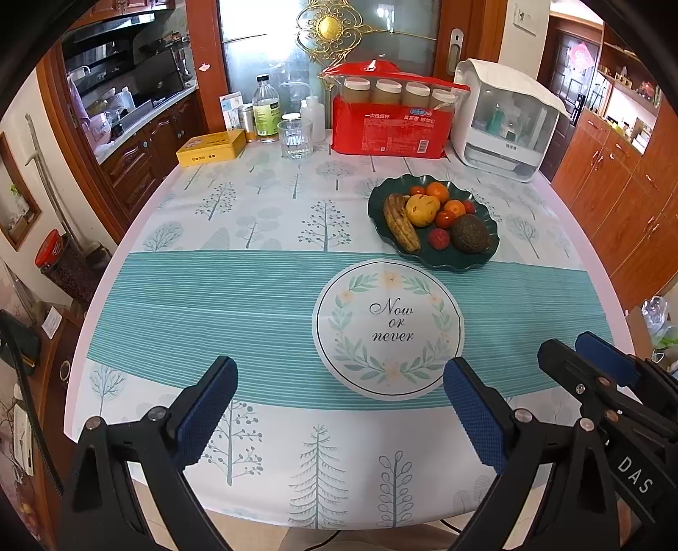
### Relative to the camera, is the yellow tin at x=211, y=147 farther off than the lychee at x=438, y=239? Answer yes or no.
Yes.

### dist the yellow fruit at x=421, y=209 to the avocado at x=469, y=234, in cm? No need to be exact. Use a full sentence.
The yellow fruit at x=421, y=209 and the avocado at x=469, y=234 are 9 cm apart.

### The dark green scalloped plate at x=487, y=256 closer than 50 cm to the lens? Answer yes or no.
Yes.

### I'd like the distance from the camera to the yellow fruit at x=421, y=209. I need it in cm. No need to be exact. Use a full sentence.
The z-distance from the camera to the yellow fruit at x=421, y=209 is 38 cm.

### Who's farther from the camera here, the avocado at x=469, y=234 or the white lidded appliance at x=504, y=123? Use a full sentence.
Of the avocado at x=469, y=234 and the white lidded appliance at x=504, y=123, the one with the larger depth is the white lidded appliance.

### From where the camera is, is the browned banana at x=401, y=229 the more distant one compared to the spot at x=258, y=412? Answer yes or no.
Yes.

